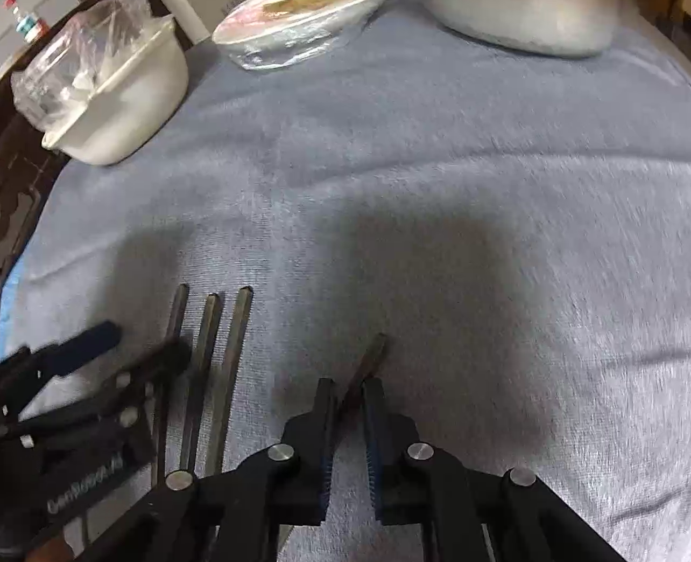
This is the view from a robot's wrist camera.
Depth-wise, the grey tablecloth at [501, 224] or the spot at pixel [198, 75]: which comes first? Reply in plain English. That would be the grey tablecloth at [501, 224].
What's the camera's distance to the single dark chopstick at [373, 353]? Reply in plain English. Roughly 130 mm.
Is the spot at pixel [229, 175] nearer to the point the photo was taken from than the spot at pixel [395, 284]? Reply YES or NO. NO.
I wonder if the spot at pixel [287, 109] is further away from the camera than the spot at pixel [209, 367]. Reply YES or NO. YES.
